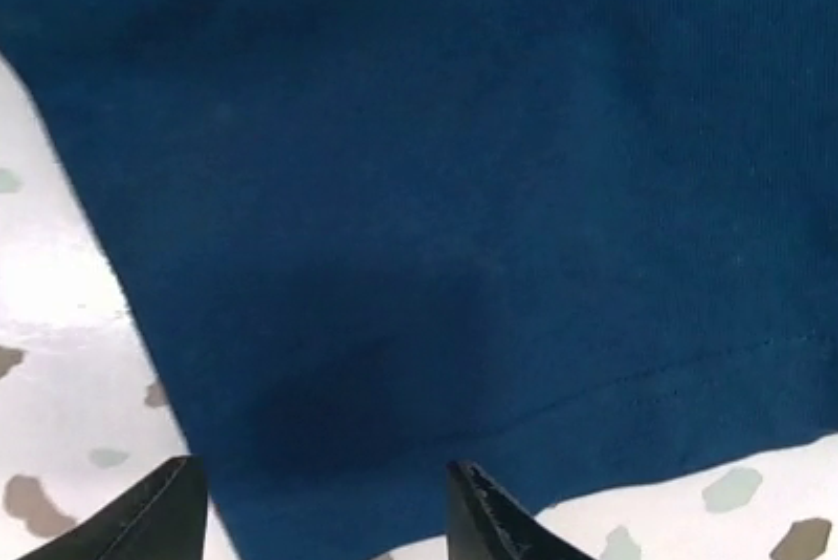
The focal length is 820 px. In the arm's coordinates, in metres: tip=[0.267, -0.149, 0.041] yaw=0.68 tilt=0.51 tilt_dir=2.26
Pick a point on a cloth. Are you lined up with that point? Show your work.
Cloth: at (537, 156)
Where the gripper would land: (328, 412)
Gap right in the picture ≈ 0.040 m
Gap up in the picture ≈ 0.054 m
Picture right, in the arm's axes = (cos(yaw), sin(yaw)) = (cos(0.68), sin(0.68)) = (0.778, 0.629)
Picture up, in the arm's axes = (-sin(yaw), cos(yaw)) = (-0.629, 0.778)
Move = gap right × picture right + gap up × picture up = 0.040 × (0.778, 0.629) + 0.054 × (-0.629, 0.778) = (-0.003, 0.067) m
New position = tip + move = (0.267, -0.149) + (-0.003, 0.067) = (0.264, -0.082) m
Distance to move = √((-0.003)² + 0.067²) = 0.067 m
Lined up (within 0.02 m)? 0.067 ≥ 0.02, so no
